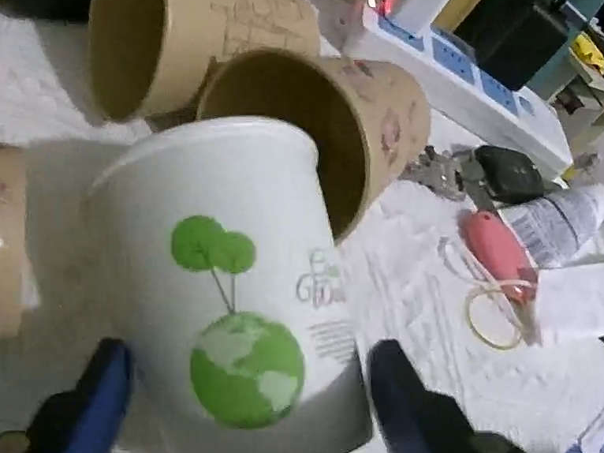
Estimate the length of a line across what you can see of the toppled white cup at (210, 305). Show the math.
Physical size ≈ 5.4 cm
Opposite edges: (116, 326), (341, 278)
Size in the image = √((341 − 116)² + (326 − 278)²) = 230 px
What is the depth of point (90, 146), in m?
0.185
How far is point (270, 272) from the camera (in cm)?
10.1
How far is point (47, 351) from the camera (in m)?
0.139
